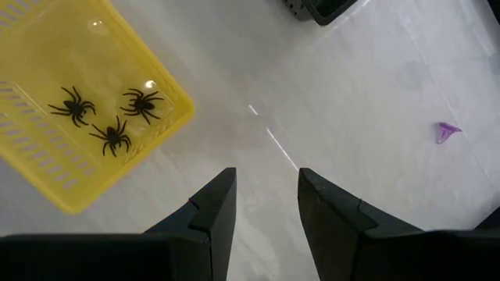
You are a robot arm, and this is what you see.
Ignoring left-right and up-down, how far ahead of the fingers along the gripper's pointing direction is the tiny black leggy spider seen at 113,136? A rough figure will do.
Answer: 107 millimetres
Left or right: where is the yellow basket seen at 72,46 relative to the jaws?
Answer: Left
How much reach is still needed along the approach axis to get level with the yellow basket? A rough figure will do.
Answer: 121 millimetres
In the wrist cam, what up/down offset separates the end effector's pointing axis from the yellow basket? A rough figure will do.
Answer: 55 millimetres up
